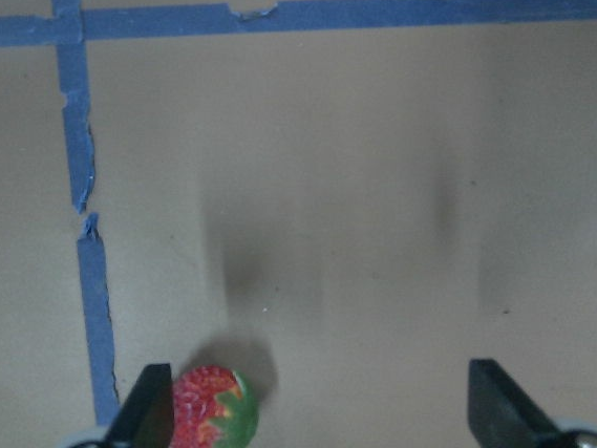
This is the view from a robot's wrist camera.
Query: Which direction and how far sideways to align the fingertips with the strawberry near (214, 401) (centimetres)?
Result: Estimate: 3.4 centimetres to the left.
